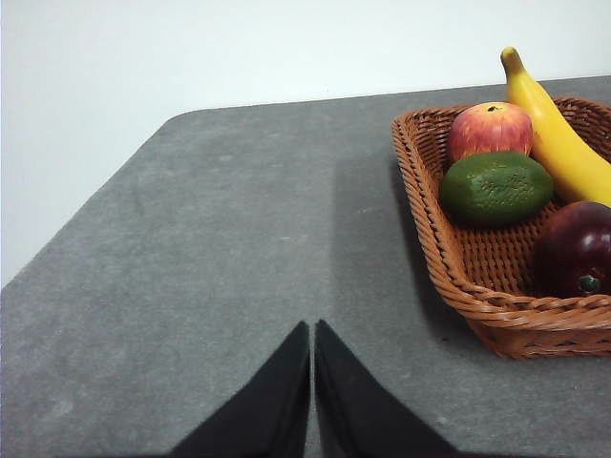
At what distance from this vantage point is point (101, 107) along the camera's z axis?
0.723 meters

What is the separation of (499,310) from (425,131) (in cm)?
26.1

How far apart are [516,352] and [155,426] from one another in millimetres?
198

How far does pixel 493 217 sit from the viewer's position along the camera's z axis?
316mm

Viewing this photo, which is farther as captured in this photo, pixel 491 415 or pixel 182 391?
pixel 182 391

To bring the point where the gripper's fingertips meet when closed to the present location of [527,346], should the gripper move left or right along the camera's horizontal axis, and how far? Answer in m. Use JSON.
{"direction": "right", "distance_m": 0.112}

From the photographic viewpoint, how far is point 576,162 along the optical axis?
33.5 centimetres

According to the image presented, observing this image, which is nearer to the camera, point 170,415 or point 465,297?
point 465,297

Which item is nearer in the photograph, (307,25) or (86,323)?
(86,323)

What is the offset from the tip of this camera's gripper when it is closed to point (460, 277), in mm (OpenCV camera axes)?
(74, -5, 98)

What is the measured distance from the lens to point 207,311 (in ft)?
1.003

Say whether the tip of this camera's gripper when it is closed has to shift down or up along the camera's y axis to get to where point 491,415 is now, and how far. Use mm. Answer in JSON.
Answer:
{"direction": "down", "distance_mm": 65}

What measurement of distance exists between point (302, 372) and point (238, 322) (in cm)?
20.4

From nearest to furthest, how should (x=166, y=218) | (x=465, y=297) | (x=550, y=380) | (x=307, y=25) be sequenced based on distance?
(x=465, y=297) < (x=550, y=380) < (x=166, y=218) < (x=307, y=25)

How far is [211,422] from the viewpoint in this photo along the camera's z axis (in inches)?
2.98

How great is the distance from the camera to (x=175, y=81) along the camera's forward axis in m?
0.698

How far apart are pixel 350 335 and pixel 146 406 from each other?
12.5 centimetres

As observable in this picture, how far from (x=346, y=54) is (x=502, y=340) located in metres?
0.551

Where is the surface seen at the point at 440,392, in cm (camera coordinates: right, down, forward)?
(6.9, 8.8, 23.5)

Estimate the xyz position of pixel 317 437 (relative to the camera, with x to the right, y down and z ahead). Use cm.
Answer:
(0.2, 10.6, 22.2)

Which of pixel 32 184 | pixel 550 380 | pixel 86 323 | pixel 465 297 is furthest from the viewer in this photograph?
pixel 32 184

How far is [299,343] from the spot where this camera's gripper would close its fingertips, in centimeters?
1.7

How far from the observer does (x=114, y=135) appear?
0.748 metres

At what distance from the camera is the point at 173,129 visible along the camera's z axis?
0.670 m

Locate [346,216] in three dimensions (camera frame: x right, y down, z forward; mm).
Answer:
(30, -12, 396)

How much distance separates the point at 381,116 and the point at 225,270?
1.230ft

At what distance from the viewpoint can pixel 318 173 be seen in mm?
476
